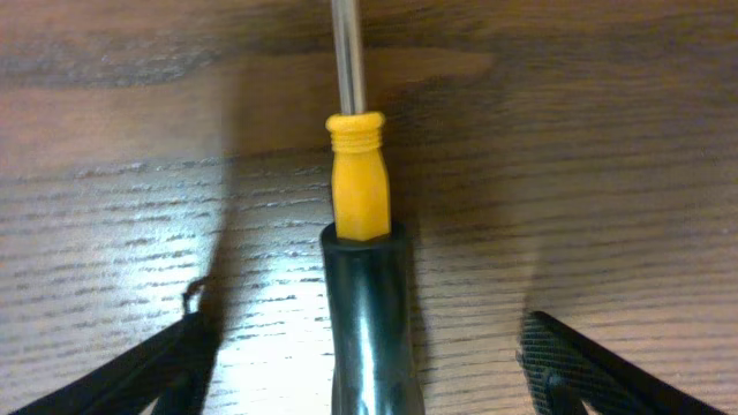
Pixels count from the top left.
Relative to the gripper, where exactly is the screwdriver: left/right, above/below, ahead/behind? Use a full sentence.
The arm brings its fingertips to the screwdriver by translating the gripper 0.0 cm to the right, 3.5 cm up and 0.8 cm back.

